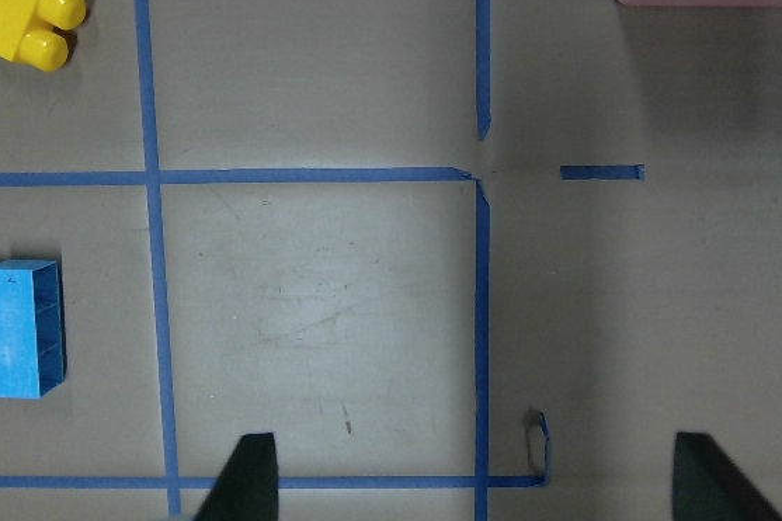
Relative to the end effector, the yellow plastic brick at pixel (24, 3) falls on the left.
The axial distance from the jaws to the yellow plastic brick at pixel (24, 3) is 285 mm.
